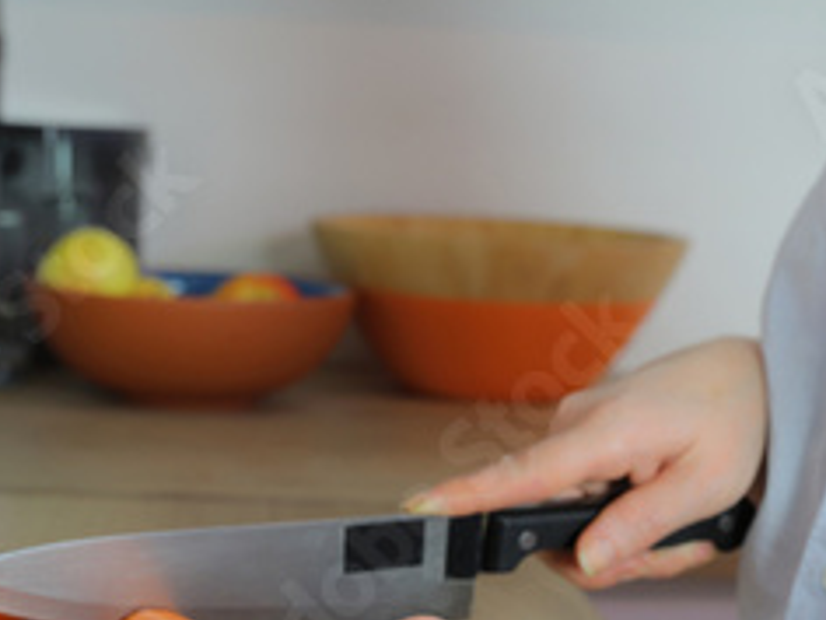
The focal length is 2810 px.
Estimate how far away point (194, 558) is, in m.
1.029
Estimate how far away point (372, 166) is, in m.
1.767
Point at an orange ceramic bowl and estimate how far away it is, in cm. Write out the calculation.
Position in the image: (498, 299)
Opposite edges: (334, 271), (652, 306)
Size in pixels = √((652 - 334)² + (306 - 271)²) = 320 px
Actual size ≈ 18.9 cm
Depth = focal length × actual size / size in pixels = 2810 × 18.9 / 320 = 166.0 cm
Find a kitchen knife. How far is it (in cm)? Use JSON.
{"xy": [288, 565], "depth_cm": 104.6}
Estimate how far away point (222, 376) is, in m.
1.587
